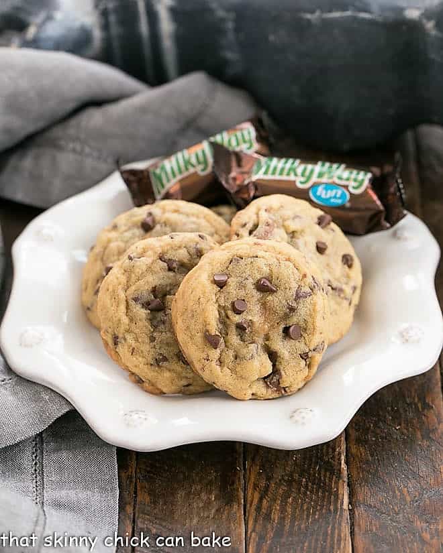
Q1. The stack of cookies — real length?
A) 9.0 inches
B) 4.7 inches
A1. B

Q2. longest dimension the chocolate chip cookie at (150, 312)
A) 1.5 inches
B) 2.6 inches
A2. B

Q3. How long does the candy bar wrapper at (318, 187) measure from end to end?
A) 8.0 inches
B) 3.7 inches
A3. B

